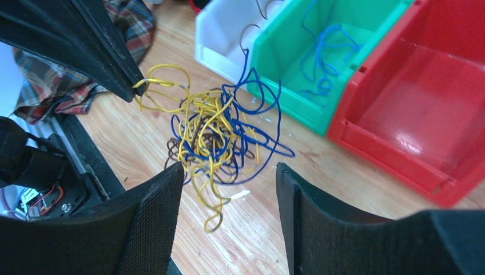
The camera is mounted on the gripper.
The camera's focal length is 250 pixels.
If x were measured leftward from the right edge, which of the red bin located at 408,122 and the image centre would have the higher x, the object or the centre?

the centre

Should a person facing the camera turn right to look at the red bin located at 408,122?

no

